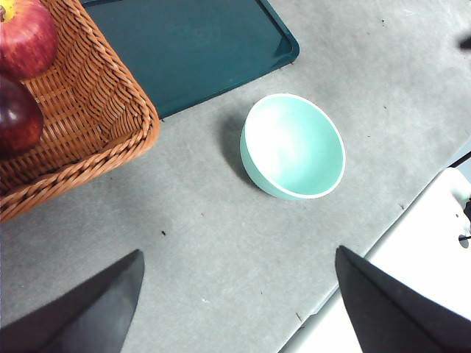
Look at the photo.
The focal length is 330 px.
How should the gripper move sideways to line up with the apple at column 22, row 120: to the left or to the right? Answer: left
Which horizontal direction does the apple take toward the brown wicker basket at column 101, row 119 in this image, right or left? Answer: right
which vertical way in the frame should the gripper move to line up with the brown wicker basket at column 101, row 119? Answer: up
